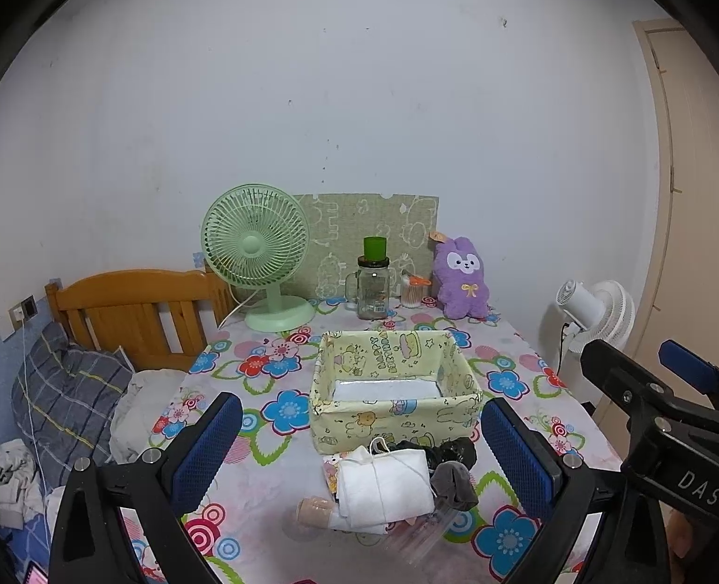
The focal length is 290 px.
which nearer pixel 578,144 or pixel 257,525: pixel 257,525
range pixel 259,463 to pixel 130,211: 825mm
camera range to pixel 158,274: 708mm
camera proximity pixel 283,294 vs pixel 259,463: pixel 259,463
